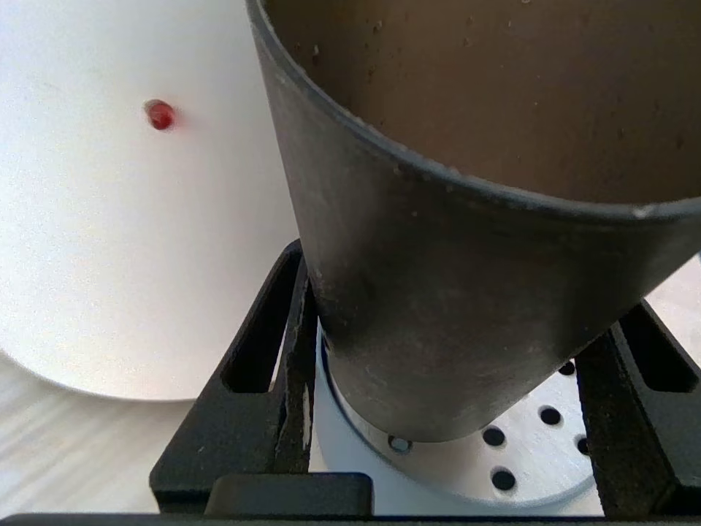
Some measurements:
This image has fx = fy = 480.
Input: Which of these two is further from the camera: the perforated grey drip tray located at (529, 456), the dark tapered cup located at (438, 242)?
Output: The perforated grey drip tray, it's more distant.
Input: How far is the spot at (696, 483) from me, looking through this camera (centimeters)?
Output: The depth is 8.5 cm.
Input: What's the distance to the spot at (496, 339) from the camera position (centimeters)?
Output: The depth is 9.0 cm.
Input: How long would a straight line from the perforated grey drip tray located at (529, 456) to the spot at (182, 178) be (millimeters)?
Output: Around 138 mm.
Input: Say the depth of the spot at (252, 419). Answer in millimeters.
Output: About 110 mm from the camera.
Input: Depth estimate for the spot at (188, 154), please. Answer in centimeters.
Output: Its depth is about 12.5 cm.
